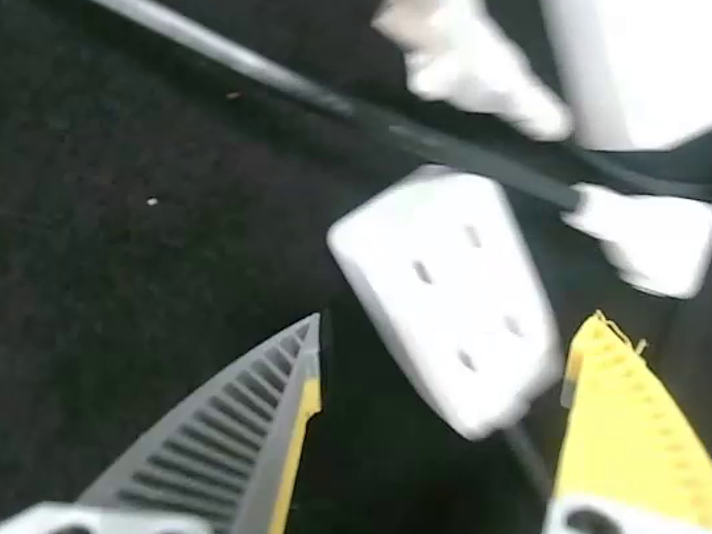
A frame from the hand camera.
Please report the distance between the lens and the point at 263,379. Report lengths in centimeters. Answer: 10.6 centimeters.
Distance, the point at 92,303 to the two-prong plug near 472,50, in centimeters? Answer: 8.5 centimeters.
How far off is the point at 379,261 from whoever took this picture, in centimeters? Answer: 11.0 centimeters.
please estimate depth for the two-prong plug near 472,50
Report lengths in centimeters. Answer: 11.4 centimeters.
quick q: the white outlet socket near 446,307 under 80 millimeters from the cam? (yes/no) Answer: No.
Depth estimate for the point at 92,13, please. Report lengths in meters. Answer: 0.097 meters.
